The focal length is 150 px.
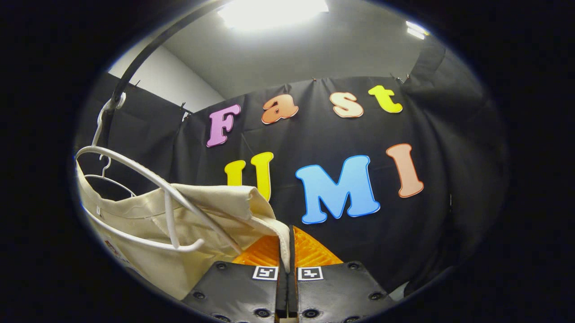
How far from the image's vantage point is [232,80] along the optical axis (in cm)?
214.3

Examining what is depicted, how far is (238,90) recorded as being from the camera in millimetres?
2459

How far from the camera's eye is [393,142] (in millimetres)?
556

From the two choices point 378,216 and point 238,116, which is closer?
point 378,216

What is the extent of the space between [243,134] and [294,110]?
34.2cm

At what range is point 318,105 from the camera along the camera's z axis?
0.74 meters

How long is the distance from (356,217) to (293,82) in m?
1.01

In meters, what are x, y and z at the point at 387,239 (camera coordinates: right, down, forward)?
(0.420, 0.359, 0.419)

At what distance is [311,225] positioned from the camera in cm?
53.8

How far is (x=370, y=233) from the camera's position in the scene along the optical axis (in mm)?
456

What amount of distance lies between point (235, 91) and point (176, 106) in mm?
1930

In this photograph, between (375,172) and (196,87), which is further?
(196,87)

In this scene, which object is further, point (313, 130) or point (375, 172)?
point (313, 130)

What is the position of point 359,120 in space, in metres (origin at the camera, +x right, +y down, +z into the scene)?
(0.370, -0.266, 0.651)

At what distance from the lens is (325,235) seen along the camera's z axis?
0.51 meters

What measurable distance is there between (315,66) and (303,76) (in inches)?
13.47

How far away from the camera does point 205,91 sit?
206.4 centimetres

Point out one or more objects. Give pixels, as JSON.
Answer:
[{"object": "rail", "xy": [148, 54]}]
